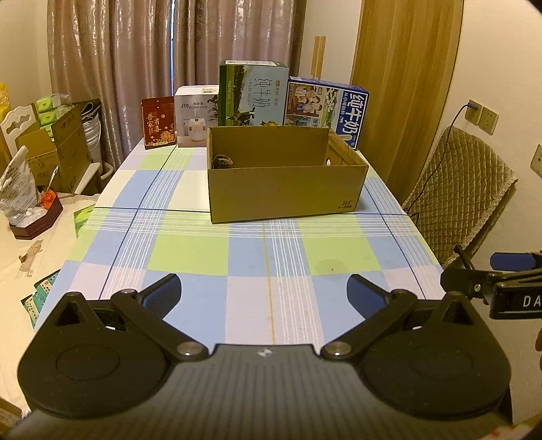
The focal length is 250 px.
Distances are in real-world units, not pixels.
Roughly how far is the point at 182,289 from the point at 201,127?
21.17 inches

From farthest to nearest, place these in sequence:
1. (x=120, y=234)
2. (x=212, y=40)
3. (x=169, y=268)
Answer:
(x=212, y=40), (x=120, y=234), (x=169, y=268)

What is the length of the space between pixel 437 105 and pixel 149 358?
1.261 metres

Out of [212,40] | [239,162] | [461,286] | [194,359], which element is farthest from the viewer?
[212,40]

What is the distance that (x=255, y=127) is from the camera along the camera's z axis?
619mm

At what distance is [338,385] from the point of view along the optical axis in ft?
0.151

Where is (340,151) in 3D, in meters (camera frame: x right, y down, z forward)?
(0.194, -0.164, 0.616)

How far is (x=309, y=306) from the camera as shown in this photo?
0.388 m

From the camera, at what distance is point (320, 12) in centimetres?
96.6

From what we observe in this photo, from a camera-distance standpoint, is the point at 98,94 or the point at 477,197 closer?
the point at 477,197

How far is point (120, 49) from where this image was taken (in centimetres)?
117.8

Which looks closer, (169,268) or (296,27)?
(169,268)

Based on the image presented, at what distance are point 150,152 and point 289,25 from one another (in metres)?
1.234

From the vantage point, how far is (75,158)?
1093mm

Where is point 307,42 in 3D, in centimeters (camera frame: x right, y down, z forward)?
(25.1, -102.2, 123.0)

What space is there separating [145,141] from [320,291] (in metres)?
0.692

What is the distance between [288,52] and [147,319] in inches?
67.59

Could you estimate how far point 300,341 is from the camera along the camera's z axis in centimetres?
33.7

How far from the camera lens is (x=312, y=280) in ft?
1.413

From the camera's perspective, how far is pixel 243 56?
1.361m

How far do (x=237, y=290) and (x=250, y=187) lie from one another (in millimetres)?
195

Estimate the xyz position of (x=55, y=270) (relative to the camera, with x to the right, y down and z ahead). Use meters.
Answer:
(-0.738, 0.197, 0.645)

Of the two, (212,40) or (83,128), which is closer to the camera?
(83,128)
